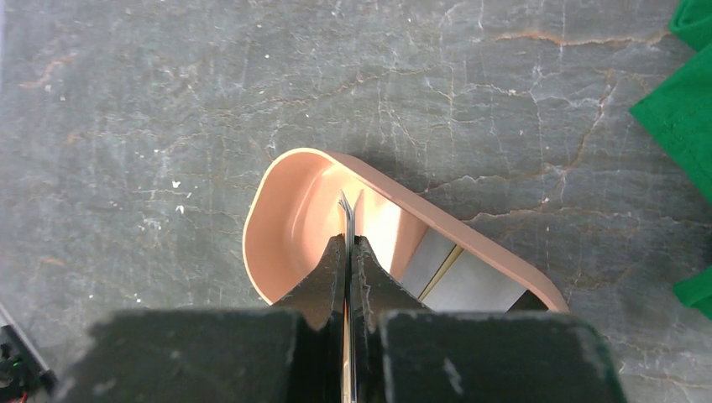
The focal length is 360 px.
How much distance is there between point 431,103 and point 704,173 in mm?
125

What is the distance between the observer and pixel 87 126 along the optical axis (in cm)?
43.2

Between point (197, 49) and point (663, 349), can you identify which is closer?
point (663, 349)

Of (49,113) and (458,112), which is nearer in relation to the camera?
(458,112)

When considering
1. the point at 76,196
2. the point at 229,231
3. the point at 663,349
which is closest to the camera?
the point at 663,349

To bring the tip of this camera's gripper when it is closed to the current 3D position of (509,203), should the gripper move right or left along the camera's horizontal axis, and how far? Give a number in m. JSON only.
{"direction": "right", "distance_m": 0.084}

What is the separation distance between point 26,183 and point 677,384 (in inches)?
29.27

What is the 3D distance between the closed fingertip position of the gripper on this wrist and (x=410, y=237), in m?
0.075

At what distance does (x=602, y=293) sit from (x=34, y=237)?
0.690 meters

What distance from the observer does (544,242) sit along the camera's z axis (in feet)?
0.604

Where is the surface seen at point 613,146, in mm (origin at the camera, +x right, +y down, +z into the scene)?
(121, -26, 168)

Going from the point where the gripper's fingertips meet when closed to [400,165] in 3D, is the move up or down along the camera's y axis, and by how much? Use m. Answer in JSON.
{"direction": "up", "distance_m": 0.039}

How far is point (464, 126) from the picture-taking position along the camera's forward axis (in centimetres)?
20.3

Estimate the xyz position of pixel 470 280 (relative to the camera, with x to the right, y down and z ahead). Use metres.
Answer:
(0.063, 0.042, 0.195)

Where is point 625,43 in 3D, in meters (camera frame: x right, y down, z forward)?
(0.124, -0.073, 0.164)

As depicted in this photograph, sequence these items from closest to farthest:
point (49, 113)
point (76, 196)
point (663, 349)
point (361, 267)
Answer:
point (361, 267) < point (663, 349) < point (76, 196) < point (49, 113)

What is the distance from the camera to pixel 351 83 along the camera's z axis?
240mm

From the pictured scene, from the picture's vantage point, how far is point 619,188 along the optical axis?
0.548 ft

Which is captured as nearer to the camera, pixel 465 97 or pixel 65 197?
pixel 465 97

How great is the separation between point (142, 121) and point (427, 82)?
11.99 inches

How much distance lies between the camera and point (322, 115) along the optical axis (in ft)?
0.828

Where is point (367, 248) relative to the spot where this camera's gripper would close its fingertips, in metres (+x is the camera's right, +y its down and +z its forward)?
(0.006, -0.001, -0.024)

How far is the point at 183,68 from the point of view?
1.088 ft

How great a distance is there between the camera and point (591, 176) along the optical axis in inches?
6.79

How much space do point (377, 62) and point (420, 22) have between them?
34mm

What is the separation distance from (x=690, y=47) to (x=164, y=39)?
15.25 inches

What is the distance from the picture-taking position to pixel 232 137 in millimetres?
301
